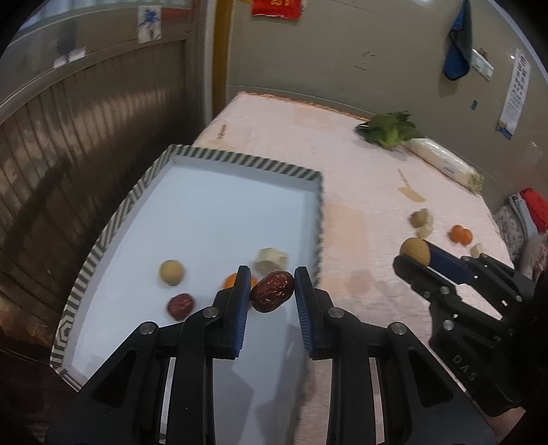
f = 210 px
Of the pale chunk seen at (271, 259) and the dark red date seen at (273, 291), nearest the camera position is the dark red date.
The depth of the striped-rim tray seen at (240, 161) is 28.3 centimetres.
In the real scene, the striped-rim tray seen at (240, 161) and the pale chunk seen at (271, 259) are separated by 15.7 centimetres, point to point.
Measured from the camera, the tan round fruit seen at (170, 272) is 17.9 centimetres away.
